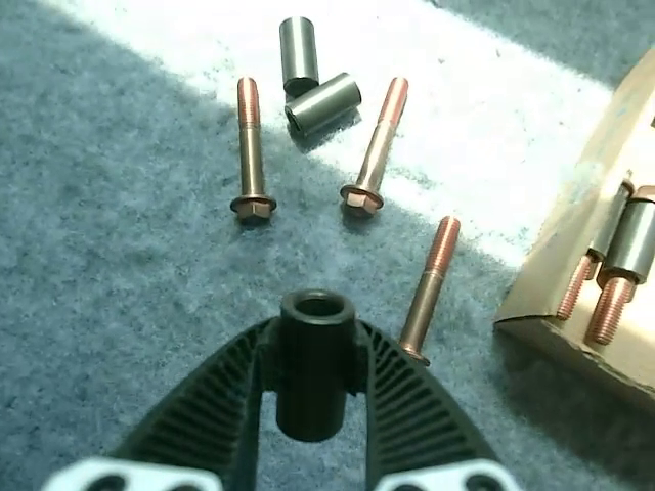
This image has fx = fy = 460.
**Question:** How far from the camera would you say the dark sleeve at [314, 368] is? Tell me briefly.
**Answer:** Roughly 11.3 centimetres.

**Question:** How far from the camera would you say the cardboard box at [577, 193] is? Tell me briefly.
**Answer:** Roughly 19.4 centimetres.

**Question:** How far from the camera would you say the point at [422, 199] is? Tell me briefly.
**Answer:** Roughly 21.8 centimetres.

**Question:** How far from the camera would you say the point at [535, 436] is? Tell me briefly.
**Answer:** Roughly 19.4 centimetres.

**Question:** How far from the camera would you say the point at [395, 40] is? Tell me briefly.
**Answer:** Roughly 23.8 centimetres.

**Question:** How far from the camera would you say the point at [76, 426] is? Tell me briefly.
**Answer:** Roughly 19.1 centimetres.

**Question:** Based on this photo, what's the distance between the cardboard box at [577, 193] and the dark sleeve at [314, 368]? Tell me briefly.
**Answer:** About 14.3 centimetres.

